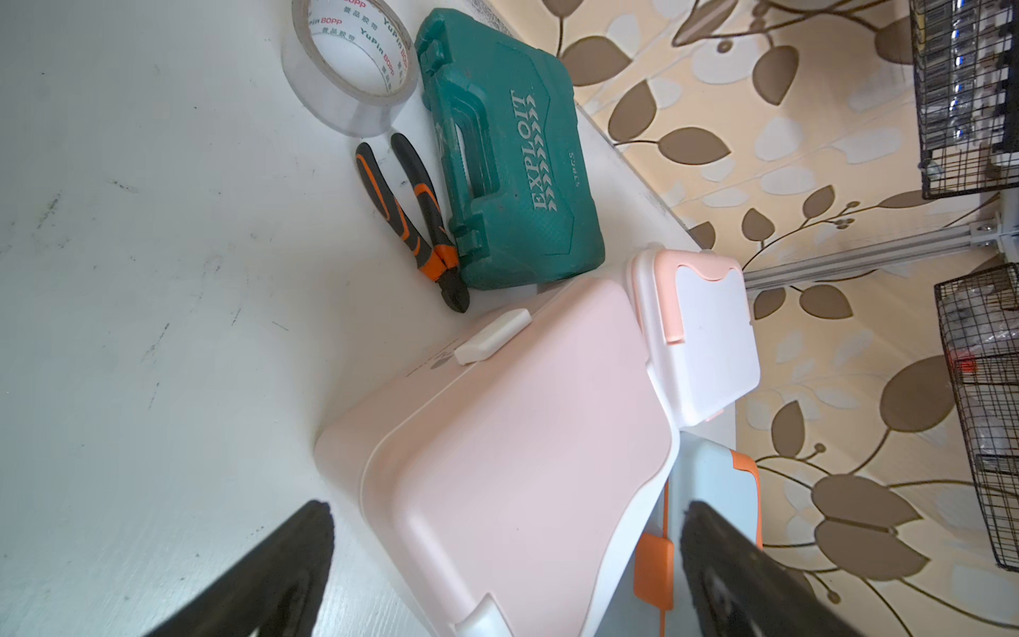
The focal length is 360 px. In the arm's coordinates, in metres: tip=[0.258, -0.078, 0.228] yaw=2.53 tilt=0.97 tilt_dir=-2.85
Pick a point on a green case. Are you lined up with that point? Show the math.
Green case: at (525, 229)
Spot straight below the gripper: (399, 482)
Error right in the picture: about 0.157 m
Error up in the picture: about 0.187 m
Picture right, in the arm's axes = (cos(yaw), sin(yaw)) = (cos(2.53), sin(2.53)) = (-0.819, 0.574)
Picture up, in the arm's axes = (-sin(yaw), cos(yaw)) = (-0.574, -0.819)
Move = error right * picture right + error up * picture up = 0.157 * (-0.819, 0.574) + 0.187 * (-0.574, -0.819) = (-0.236, -0.063) m
New position = tip + move = (0.258, -0.078) + (-0.236, -0.063) = (0.022, -0.141) m
Length of the move = sqrt((-0.236)^2 + (-0.063)^2) = 0.244 m
Lined up (within 0.02 m)? 0.244 >= 0.02, so no
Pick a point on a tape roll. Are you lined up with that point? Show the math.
Tape roll: at (348, 47)
Spot straight below the gripper: (399, 482)
Error right in the picture: about -0.005 m
Error up in the picture: about 0.321 m
Picture right, in the arm's axes = (cos(yaw), sin(yaw)) = (cos(2.53), sin(2.53)) = (-0.819, 0.574)
Picture up, in the arm's axes = (-sin(yaw), cos(yaw)) = (-0.574, -0.819)
Move = error right * picture right + error up * picture up = -0.005 * (-0.819, 0.574) + 0.321 * (-0.574, -0.819) = (-0.180, -0.266) m
New position = tip + move = (0.258, -0.078) + (-0.180, -0.266) = (0.078, -0.344) m
Length of the move = sqrt((-0.180)^2 + (-0.266)^2) = 0.321 m
Lined up (within 0.02 m)? 0.321 >= 0.02, so no
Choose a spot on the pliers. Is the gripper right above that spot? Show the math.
Pliers: at (437, 261)
Spot straight below the gripper: (399, 482)
Error right in the picture: about 0.085 m
Error up in the picture: about 0.149 m
Picture right, in the arm's axes = (cos(yaw), sin(yaw)) = (cos(2.53), sin(2.53)) = (-0.819, 0.574)
Picture up, in the arm's axes = (-sin(yaw), cos(yaw)) = (-0.574, -0.819)
Move = error right * picture right + error up * picture up = 0.085 * (-0.819, 0.574) + 0.149 * (-0.574, -0.819) = (-0.155, -0.073) m
New position = tip + move = (0.258, -0.078) + (-0.155, -0.073) = (0.103, -0.151) m
Length of the move = sqrt((-0.155)^2 + (-0.073)^2) = 0.171 m
Lined up (within 0.02 m)? 0.171 >= 0.02, so no
